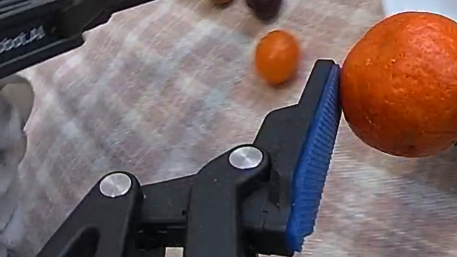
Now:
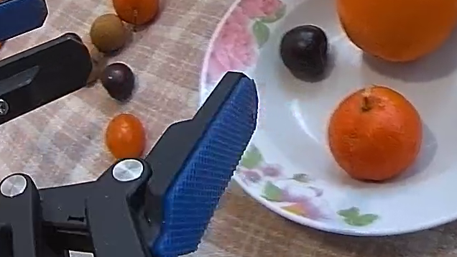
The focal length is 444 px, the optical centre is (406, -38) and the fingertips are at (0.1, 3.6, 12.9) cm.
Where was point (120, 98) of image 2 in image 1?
[265, 18]
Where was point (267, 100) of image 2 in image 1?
[454, 12]
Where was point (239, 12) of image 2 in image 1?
out of view
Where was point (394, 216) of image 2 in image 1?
out of view
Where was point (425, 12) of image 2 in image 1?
out of view
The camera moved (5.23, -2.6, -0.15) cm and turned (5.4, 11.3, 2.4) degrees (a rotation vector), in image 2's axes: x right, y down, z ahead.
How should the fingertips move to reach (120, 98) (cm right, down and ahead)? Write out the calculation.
In image 1: (265, 18)
Lens distortion: too large to triangulate
Depth by eye ≈ 22.4 cm
Right of the camera ≈ -17.8 cm
Down from the camera ≈ 8.5 cm
Offset = (right, down, depth) - fingertips = (-17.8, 8.5, 22.4) - (0.1, 3.6, 12.9) = (-17.9, 4.9, 9.5) cm
Would the fingertips close on that exact spot? no
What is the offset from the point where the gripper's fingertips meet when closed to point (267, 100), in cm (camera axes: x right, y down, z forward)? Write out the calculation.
In image 1: (454, 12)
Lens distortion: too large to triangulate
Depth by eye ≈ 20.8 cm
Right of the camera ≈ -7.0 cm
Down from the camera ≈ 7.0 cm
Offset = (right, down, depth) - fingertips = (-7.0, 7.0, 20.8) - (0.1, 3.6, 12.9) = (-7.1, 3.4, 7.9) cm
Would the fingertips close on that exact spot? no
